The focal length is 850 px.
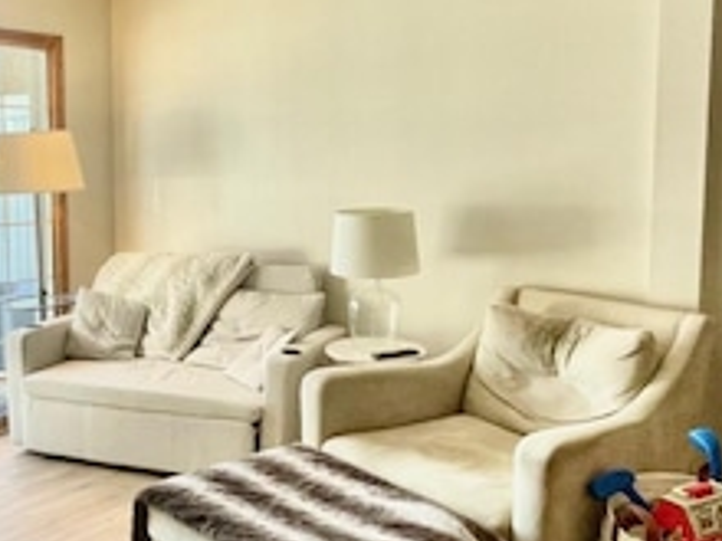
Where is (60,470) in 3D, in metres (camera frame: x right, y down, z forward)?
(-1.31, 0.86, 3.65)

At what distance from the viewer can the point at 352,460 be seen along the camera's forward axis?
2.75 m

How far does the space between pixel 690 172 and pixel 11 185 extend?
2827 millimetres

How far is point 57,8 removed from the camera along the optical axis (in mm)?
4462

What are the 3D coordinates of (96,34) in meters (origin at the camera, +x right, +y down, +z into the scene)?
(-1.51, -1.35, 4.71)

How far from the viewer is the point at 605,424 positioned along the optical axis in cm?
249

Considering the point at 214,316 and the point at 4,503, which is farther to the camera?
the point at 214,316

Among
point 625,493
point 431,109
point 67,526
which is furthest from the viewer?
point 431,109

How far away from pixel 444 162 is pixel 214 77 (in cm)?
141

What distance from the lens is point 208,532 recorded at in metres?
2.29

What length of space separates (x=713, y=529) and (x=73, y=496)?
7.71 ft

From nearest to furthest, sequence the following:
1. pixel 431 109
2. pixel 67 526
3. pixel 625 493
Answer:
pixel 625 493 → pixel 67 526 → pixel 431 109

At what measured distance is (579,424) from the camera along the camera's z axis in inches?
105

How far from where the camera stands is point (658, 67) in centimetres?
312

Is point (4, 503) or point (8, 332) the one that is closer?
point (4, 503)

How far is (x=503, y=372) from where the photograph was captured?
3085mm

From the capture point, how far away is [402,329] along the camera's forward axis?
12.8 ft

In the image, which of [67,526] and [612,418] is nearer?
[612,418]

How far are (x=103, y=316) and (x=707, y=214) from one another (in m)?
2.65

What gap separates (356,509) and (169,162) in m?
2.82

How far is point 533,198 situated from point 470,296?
51cm

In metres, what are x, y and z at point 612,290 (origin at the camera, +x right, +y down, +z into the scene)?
(0.94, 0.07, 3.35)

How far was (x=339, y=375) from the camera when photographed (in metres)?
2.94
